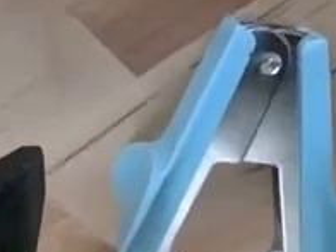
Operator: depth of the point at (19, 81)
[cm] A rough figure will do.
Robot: 12 cm
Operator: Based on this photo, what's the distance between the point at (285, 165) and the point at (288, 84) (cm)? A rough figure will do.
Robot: 2 cm
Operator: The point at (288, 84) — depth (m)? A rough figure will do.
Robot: 0.10 m
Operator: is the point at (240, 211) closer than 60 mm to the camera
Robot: No
